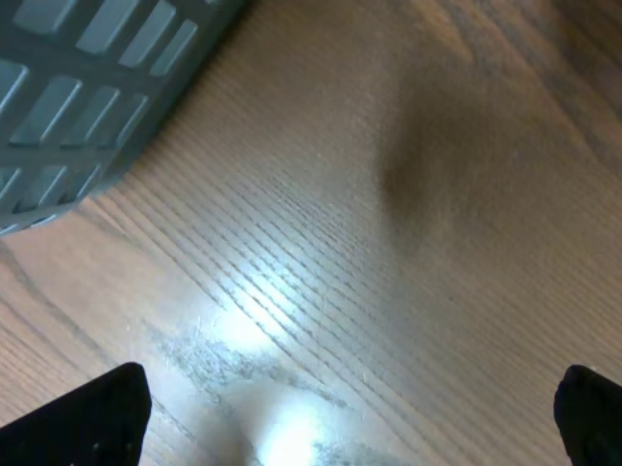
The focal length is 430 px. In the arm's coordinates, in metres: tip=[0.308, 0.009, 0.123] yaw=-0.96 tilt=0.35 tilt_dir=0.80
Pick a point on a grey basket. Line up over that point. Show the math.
Grey basket: at (56, 74)
Spot straight below the gripper: (365, 275)
Gap right in the image: about -0.088 m
Gap up in the image: about 0.078 m
Image right, in the arm's axes = (cos(yaw), sin(yaw)) = (cos(-0.96), sin(-0.96)) = (0.574, -0.819)
Image up, in the arm's axes = (-sin(yaw), cos(yaw)) = (0.819, 0.574)
Move = gap right * image right + gap up * image up = -0.088 * (0.574, -0.819) + 0.078 * (0.819, 0.574) = (0.013, 0.117) m
New position = tip + move = (0.308, 0.009) + (0.013, 0.117) = (0.321, 0.126) m
Length of the move = sqrt(0.013^2 + 0.117^2) = 0.118 m
Lined up already (within 0.02 m)? 0.118 >= 0.02, so no
